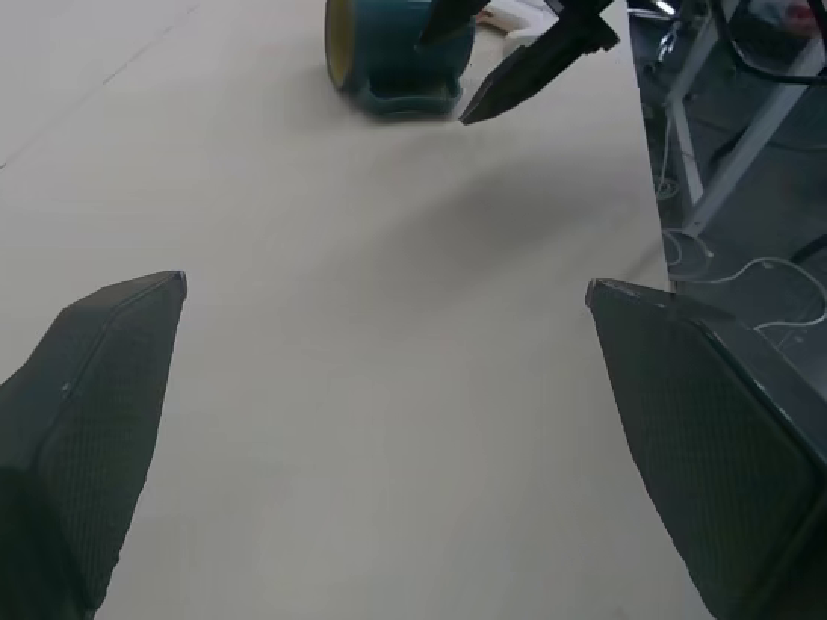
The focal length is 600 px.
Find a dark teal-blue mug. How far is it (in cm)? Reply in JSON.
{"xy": [377, 14], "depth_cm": 41.7}
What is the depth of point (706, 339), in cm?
7.2
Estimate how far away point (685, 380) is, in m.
0.074
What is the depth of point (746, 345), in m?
0.070
